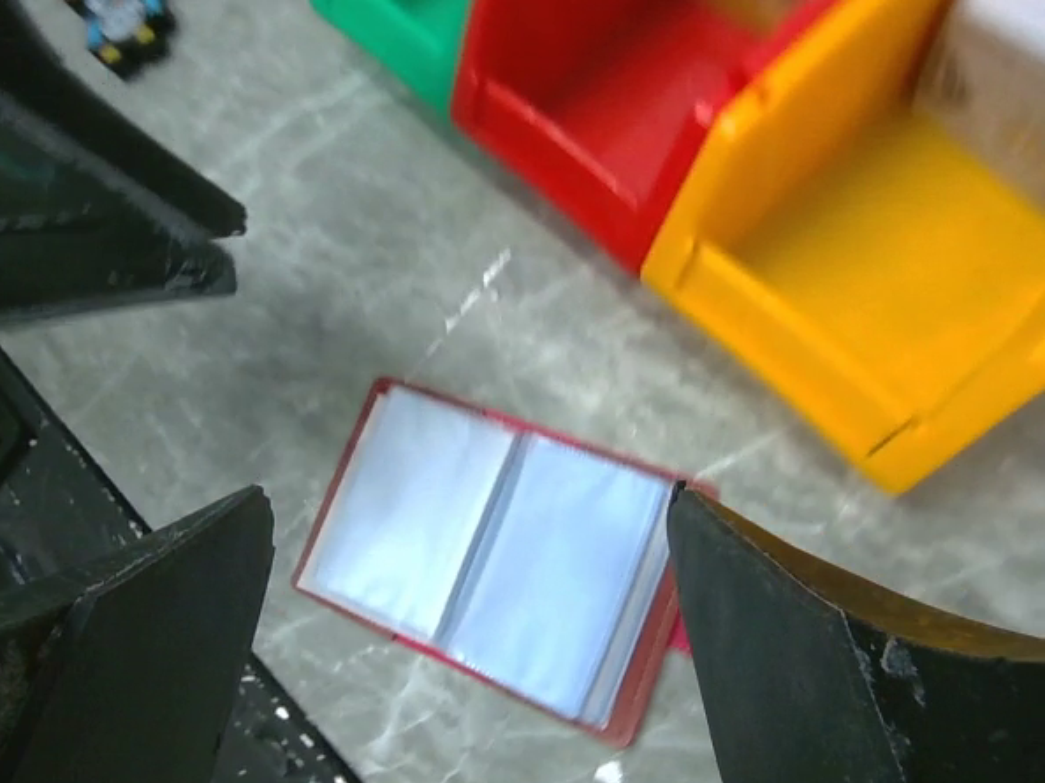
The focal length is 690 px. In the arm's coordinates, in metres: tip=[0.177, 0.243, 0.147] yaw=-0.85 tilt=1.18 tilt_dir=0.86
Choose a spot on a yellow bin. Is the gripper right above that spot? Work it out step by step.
Yellow bin: pixel (836, 241)
Spot straight below the gripper: (591, 554)
Gap right in the picture ~ 0.103 m
Gap up in the picture ~ 0.122 m
Picture right, in the arm's axes = (cos(yaw), sin(yaw)) = (cos(-0.85), sin(-0.85)) = (0.660, -0.751)
Picture up, in the arm's axes = (-sin(yaw), cos(yaw)) = (0.751, 0.660)
Move = gap right * picture right + gap up * picture up = 0.103 * (0.660, -0.751) + 0.122 * (0.751, 0.660) = (0.160, 0.003) m
Target = tip + move = (0.177, 0.243) + (0.160, 0.003) = (0.337, 0.246) m
Length of the move = sqrt(0.160**2 + 0.003**2) = 0.160 m
Lined up (within 0.02 m)? 0.160 >= 0.02, so no
